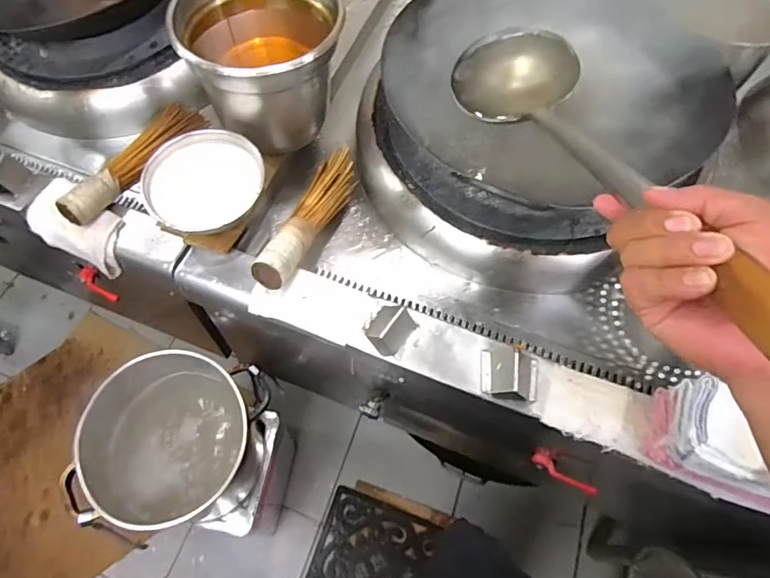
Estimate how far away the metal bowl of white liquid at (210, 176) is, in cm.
70.0
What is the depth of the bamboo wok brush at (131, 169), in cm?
77.8
